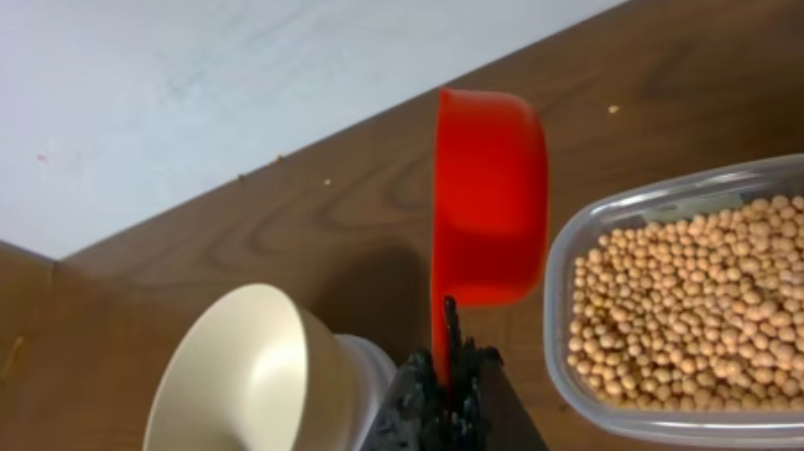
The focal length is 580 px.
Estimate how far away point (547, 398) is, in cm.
35.3
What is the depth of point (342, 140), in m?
0.622
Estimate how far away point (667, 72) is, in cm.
40.5
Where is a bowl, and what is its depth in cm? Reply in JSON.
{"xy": [803, 174], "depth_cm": 25.3}
